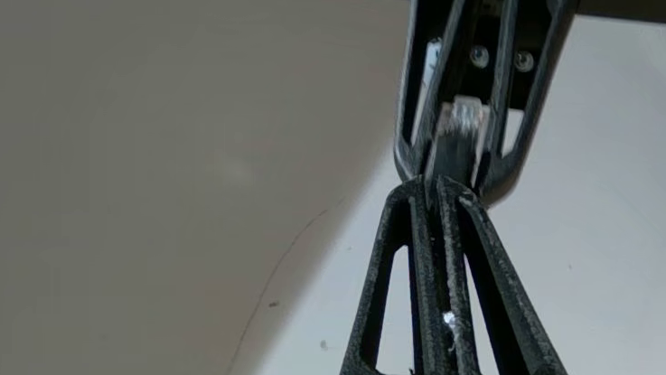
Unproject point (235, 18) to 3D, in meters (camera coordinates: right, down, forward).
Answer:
(-0.081, -0.143, 0.516)

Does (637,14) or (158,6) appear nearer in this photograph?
(637,14)

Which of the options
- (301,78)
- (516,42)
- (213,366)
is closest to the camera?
(516,42)

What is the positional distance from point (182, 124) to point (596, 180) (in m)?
0.352

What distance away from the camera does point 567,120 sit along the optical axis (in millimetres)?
509

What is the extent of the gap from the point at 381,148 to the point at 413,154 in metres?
0.349

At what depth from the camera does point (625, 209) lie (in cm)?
48.5

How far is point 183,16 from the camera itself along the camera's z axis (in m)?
0.512

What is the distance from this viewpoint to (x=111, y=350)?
42.9 cm

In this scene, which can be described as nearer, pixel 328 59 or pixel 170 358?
pixel 170 358

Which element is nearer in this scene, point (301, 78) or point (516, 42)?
point (516, 42)

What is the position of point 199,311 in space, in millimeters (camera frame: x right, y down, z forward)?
(-98, 93, 441)

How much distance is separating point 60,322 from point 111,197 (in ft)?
0.322

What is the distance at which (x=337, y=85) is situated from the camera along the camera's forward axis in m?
0.506

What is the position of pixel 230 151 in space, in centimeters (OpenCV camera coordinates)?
(-8.0, -2.8, 48.1)

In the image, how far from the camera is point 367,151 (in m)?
0.489

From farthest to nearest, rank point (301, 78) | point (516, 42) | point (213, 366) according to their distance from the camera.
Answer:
1. point (301, 78)
2. point (213, 366)
3. point (516, 42)

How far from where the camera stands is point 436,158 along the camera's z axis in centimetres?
14.0

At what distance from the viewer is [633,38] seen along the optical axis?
0.540 m

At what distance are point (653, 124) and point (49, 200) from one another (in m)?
0.513

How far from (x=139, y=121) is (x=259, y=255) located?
144 mm

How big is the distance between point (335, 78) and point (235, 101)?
87mm

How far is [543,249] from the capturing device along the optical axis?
18.51 inches
